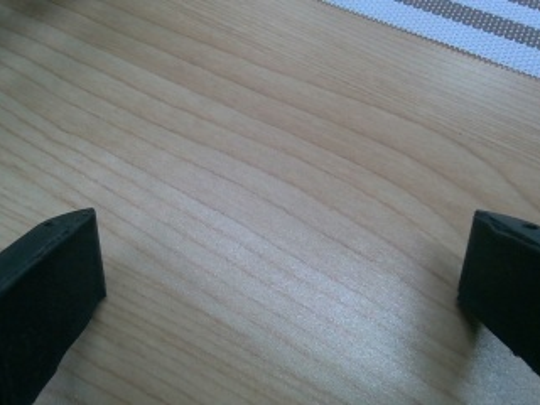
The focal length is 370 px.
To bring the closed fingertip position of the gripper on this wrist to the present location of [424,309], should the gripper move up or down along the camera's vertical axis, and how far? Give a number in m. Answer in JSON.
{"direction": "down", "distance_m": 0.021}

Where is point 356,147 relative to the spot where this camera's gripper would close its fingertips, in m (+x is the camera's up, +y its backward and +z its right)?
(0.024, -0.005, 0.026)

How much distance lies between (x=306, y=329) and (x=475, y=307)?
0.131 ft

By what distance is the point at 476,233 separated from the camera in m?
0.081

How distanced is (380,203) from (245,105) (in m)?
0.054

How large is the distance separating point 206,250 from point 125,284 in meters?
0.023

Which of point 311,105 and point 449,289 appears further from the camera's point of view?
point 311,105

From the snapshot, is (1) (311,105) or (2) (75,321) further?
(1) (311,105)

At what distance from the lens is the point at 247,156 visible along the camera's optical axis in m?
0.115

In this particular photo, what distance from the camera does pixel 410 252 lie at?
10.4cm

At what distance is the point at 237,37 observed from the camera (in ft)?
0.450

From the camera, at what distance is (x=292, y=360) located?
90mm

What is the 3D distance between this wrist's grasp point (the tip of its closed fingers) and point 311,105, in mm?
43

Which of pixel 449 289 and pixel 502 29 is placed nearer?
pixel 449 289

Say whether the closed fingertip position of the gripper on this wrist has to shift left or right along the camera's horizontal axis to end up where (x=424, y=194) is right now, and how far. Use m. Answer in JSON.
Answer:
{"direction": "right", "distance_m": 0.044}

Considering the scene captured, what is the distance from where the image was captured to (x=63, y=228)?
6.9 centimetres

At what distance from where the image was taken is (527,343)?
7.2cm

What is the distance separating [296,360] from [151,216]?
0.181 ft

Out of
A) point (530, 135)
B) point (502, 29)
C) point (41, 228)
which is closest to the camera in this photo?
point (41, 228)

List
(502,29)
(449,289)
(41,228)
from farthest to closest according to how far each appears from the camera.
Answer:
1. (502,29)
2. (449,289)
3. (41,228)

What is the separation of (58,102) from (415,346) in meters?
0.132

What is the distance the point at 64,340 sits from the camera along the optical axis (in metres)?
0.068

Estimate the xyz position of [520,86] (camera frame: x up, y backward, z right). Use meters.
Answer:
(0.040, -0.132, 0.087)

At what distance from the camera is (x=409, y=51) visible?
13.8cm

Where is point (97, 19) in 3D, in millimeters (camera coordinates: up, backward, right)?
(72, -139, -68)

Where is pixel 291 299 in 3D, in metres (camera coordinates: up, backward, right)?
(-0.025, -0.096, 0.005)
